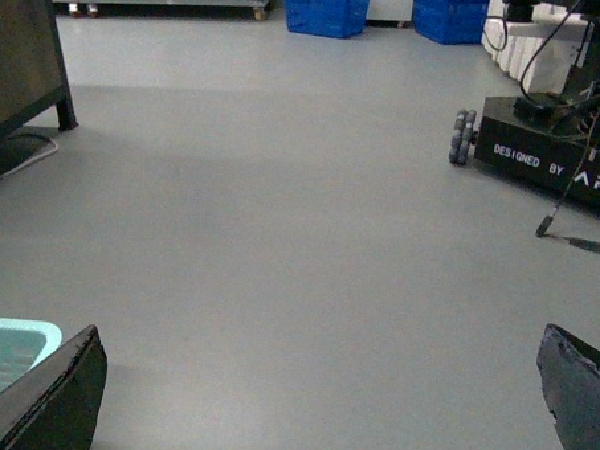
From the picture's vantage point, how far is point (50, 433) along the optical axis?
7.7 cm

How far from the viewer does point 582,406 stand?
0.292ft

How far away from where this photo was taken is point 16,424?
2.78 inches

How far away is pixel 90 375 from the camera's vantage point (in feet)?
0.30

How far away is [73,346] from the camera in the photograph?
86 mm

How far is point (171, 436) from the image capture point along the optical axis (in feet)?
2.35

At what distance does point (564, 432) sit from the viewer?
0.09 metres

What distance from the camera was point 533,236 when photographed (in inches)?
46.82
